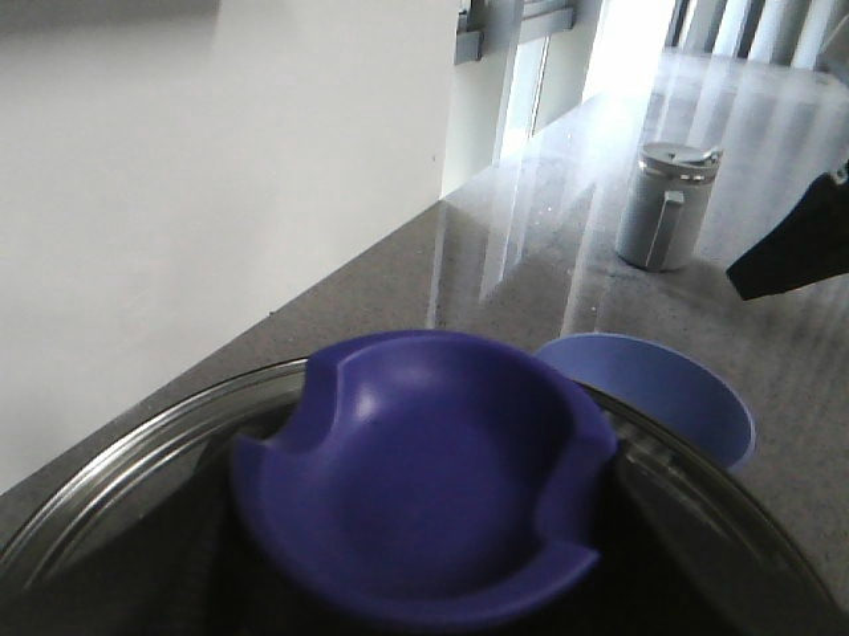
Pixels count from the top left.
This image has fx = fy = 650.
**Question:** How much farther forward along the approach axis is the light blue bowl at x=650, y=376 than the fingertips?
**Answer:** 13.4 in.

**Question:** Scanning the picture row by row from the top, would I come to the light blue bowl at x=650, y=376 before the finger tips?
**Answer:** Yes.

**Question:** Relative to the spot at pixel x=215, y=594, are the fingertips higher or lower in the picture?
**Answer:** Higher.

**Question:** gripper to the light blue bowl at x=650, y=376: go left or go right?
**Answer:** Right.

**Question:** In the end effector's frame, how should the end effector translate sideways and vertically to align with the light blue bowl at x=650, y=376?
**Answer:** Right by 6.9 in; down by 6.4 in.

